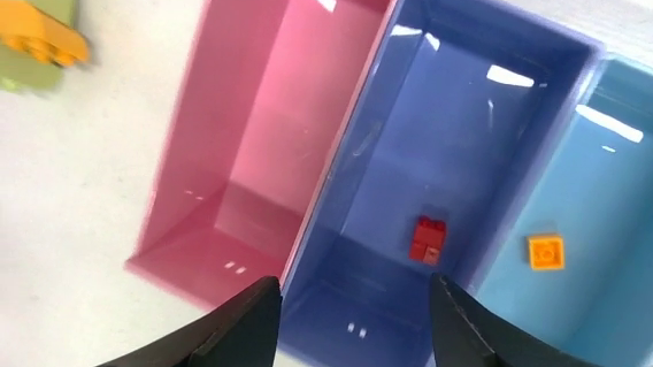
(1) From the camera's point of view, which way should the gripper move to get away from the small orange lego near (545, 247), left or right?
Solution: left
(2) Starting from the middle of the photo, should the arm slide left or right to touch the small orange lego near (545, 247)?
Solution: right
